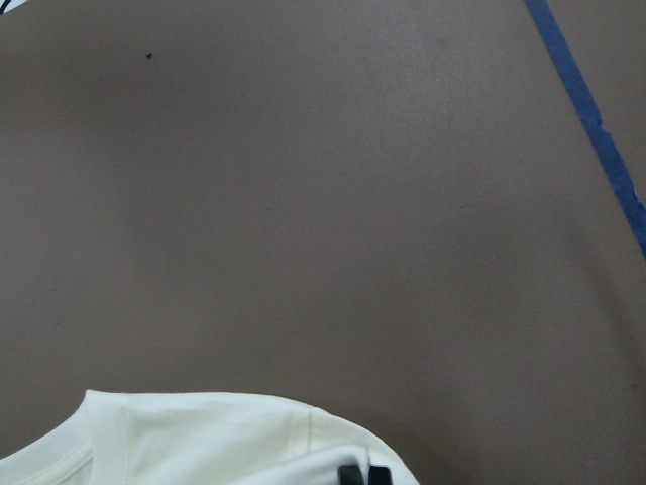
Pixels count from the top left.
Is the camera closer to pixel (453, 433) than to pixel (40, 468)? yes
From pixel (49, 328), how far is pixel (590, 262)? 311 millimeters
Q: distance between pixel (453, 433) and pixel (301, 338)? 92 millimeters
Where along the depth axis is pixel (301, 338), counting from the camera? 258 millimeters
